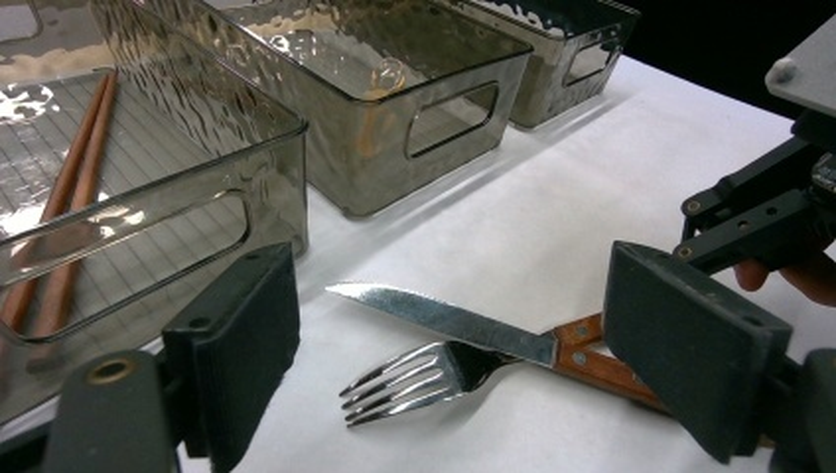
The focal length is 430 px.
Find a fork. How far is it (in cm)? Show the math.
Position in the image: (448, 367)
Opposite edges: (351, 396), (501, 354)
Size in the image = sqrt((501 - 351)^2 + (396 - 354)^2) = 156 px
Physical size ≈ 6.6 cm
Depth = focal length * physical size / size in the image = 430 * 6.6 / 156 = 18.2 cm
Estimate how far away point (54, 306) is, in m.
0.177
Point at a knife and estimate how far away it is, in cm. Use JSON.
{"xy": [558, 349], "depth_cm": 18.9}
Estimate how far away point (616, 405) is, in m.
0.190
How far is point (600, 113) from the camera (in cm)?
40.3
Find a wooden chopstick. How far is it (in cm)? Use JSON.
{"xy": [56, 304], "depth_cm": 17.8}
